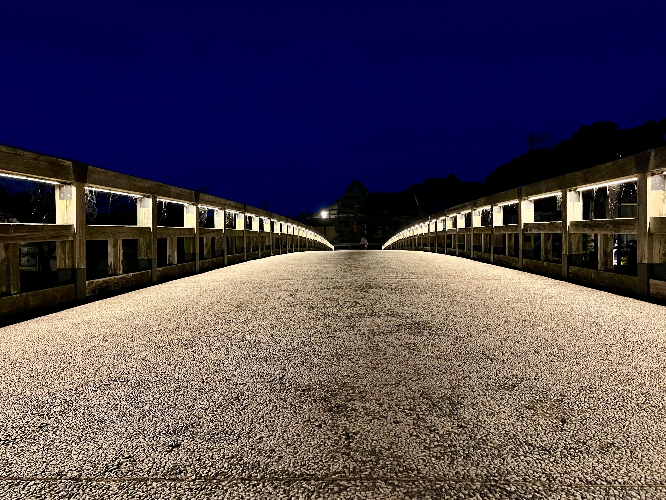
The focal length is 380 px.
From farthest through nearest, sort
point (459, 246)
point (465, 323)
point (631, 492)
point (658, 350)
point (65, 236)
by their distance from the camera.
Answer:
point (459, 246), point (65, 236), point (465, 323), point (658, 350), point (631, 492)

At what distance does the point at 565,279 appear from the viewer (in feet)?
18.4

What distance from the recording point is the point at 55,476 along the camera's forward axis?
50.0 inches

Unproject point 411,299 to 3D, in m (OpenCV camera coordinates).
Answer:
(0.86, 0.53, 4.17)

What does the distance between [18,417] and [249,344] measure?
1257 millimetres

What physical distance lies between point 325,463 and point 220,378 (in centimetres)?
92

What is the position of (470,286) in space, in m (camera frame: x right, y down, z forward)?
(1.81, 0.48, 5.04)

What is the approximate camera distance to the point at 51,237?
3.88 meters

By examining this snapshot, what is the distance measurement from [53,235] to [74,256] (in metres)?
0.31

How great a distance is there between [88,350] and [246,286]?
284cm

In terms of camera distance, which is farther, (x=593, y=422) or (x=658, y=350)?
(x=658, y=350)

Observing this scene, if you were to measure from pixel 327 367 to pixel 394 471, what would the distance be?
3.08 ft

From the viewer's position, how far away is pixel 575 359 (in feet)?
7.46

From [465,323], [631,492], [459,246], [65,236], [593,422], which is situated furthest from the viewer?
[459,246]

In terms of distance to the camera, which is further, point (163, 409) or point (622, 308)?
point (622, 308)

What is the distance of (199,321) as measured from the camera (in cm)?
330

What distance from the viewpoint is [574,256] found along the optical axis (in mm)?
5515

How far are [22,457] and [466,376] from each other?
192 centimetres

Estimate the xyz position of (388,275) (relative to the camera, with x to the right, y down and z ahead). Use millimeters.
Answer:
(915, 426, 6383)

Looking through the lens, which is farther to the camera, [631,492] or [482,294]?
[482,294]

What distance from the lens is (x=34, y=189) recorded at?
10.3 m

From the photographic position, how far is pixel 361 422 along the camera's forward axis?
1.59 m

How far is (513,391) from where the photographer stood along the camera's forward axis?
186 cm
